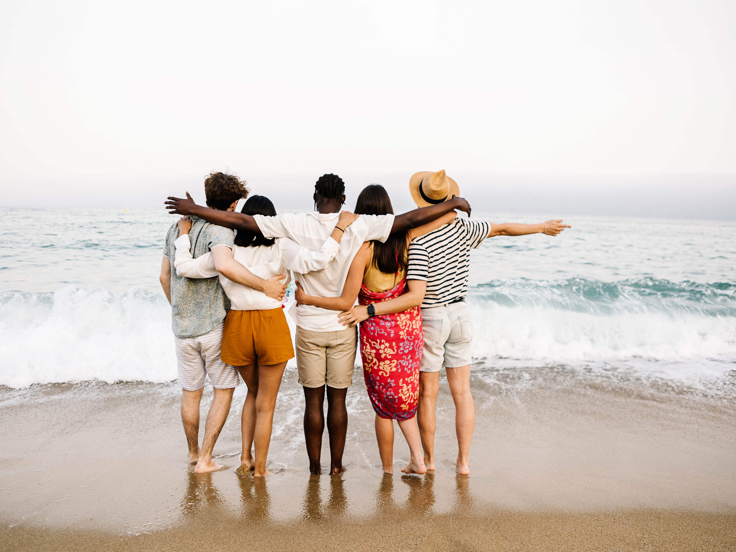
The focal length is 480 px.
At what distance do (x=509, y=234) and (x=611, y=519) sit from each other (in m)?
1.67

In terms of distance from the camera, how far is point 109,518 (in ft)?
7.68

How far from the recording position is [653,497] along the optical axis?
9.06ft

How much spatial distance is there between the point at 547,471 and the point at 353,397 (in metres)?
1.95

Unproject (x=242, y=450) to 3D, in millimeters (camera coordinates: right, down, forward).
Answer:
(-773, 1073, 2939)

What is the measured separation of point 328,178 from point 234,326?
0.99m

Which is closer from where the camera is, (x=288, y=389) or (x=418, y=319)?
(x=418, y=319)

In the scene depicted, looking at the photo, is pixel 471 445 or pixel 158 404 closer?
pixel 471 445

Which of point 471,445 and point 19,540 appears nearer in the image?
point 19,540

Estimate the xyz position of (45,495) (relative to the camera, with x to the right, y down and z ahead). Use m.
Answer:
(-1.76, 1.20, 2.57)

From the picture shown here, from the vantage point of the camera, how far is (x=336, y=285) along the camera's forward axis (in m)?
2.63

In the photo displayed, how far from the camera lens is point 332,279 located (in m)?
2.61

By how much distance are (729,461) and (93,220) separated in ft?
60.4

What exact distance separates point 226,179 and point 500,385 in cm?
364

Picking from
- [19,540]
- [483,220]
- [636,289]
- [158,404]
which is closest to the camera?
[19,540]

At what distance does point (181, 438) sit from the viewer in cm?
354

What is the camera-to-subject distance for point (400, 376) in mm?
2719

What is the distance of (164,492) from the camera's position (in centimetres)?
262

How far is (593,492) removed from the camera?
2.80 metres

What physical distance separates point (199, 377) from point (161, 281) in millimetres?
634

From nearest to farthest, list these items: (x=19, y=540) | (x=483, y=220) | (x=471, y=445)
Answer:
1. (x=19, y=540)
2. (x=483, y=220)
3. (x=471, y=445)

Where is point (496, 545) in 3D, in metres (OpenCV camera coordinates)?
(0.59, 1.25, 2.25)

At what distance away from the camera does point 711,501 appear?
2.75m
